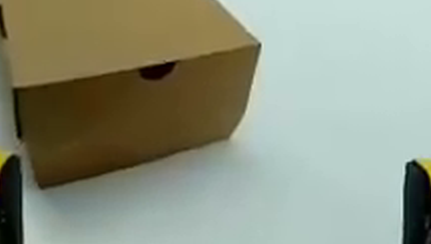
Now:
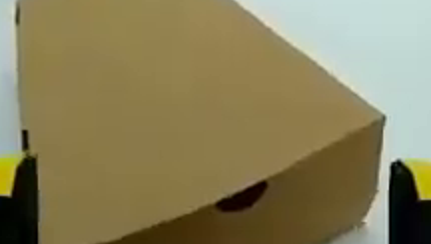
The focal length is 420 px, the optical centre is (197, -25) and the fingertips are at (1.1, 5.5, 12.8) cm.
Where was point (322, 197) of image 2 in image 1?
[207, 101]
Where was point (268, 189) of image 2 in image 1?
[174, 69]
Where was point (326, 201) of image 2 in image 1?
[208, 106]
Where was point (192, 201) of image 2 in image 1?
[119, 65]
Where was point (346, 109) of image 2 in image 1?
[234, 34]
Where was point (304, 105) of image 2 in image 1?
[205, 25]
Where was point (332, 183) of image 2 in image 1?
[215, 90]
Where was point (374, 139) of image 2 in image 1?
[250, 59]
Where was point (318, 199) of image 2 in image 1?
[203, 96]
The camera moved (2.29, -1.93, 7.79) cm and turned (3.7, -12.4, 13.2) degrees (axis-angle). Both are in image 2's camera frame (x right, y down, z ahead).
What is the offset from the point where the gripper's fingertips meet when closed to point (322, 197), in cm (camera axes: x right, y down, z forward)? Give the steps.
Match in image 1: (207, 101)
Lens distortion: too large to triangulate
Estimated depth: about 16.9 cm
Right of the camera: about 5.8 cm
Down from the camera: about 10.3 cm
From the fingertips = (right, down, depth) - fingertips = (5.8, 10.3, 16.9) - (1.1, 5.5, 12.8) = (4.7, 4.8, 4.1) cm
Is that point where the fingertips would close? no
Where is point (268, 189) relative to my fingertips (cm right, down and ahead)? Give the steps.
Match in image 1: (174, 69)
Lens distortion: too large to triangulate
Estimated depth: about 15.1 cm
Right of the camera: about 2.8 cm
Down from the camera: about 8.6 cm
From the fingertips = (right, down, depth) - fingertips = (2.8, 8.6, 15.1) - (1.1, 5.5, 12.8) = (1.7, 3.1, 2.3) cm
Is that point where the fingertips would close? no
